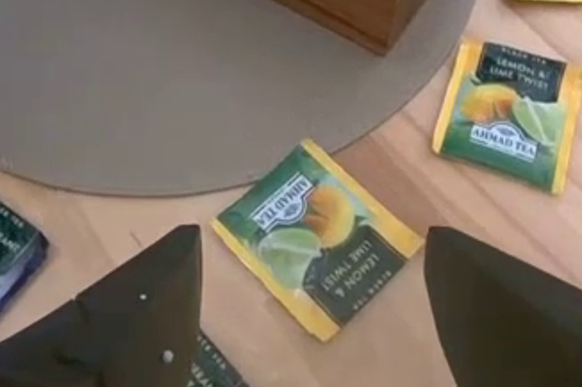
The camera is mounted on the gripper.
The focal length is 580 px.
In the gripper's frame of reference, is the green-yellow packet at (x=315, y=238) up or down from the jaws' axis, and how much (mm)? down: 75 millimeters
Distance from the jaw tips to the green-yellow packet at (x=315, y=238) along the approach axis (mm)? 141 millimeters
